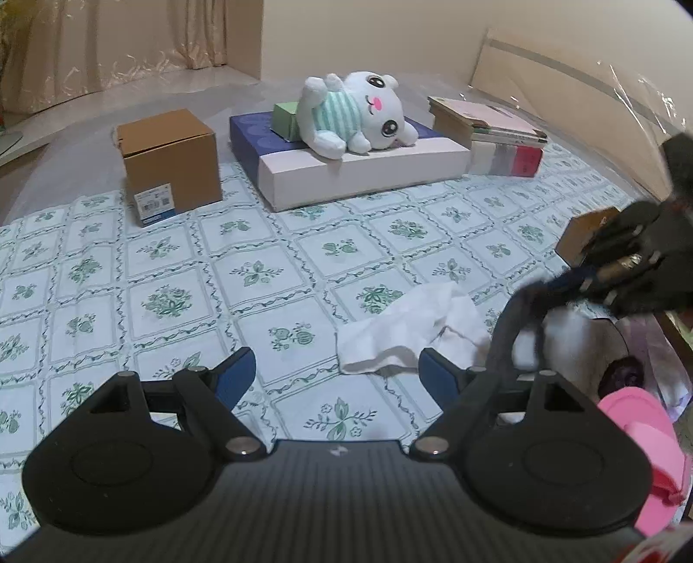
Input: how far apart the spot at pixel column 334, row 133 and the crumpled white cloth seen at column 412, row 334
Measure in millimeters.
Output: 280 mm.
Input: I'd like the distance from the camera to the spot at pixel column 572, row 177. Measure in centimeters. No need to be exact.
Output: 69 cm.
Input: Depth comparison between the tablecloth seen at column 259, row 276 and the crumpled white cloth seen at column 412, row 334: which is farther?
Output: The tablecloth.
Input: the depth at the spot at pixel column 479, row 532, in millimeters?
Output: 35 mm.
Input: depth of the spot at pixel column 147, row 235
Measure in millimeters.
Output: 349 mm.
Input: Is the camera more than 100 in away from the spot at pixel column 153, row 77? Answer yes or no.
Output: No.
